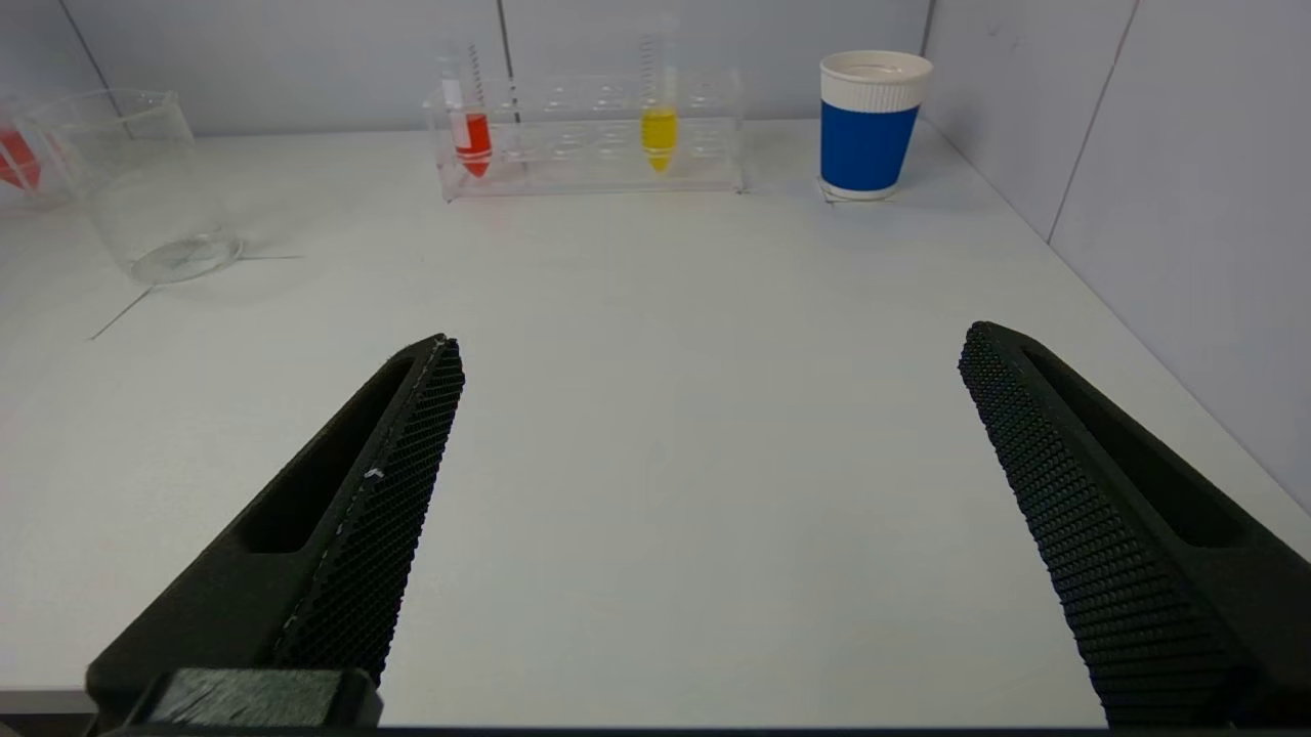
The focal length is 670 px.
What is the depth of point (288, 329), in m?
0.390
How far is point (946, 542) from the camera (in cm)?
25.7
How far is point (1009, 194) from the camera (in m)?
0.495
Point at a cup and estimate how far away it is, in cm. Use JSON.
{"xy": [872, 80], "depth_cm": 44.0}
